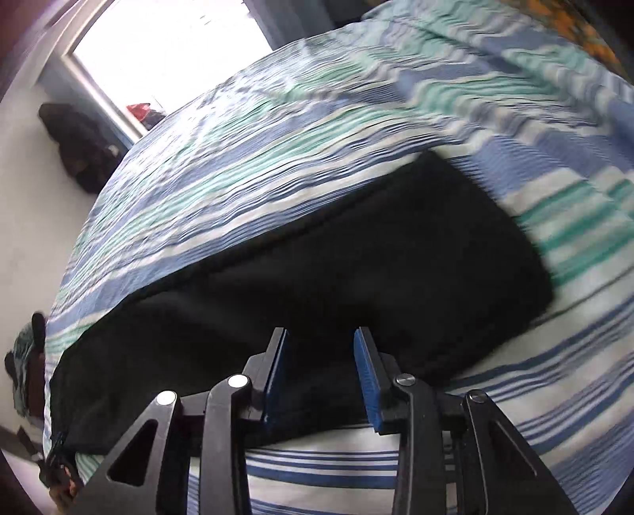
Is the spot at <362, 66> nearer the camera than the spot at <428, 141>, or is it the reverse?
It looks like the spot at <428, 141> is nearer.
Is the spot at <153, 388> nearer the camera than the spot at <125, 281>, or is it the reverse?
It looks like the spot at <153, 388> is nearer.
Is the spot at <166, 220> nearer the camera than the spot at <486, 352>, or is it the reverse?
It looks like the spot at <486, 352> is nearer.
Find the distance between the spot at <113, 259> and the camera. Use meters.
Looks like 0.290 m.
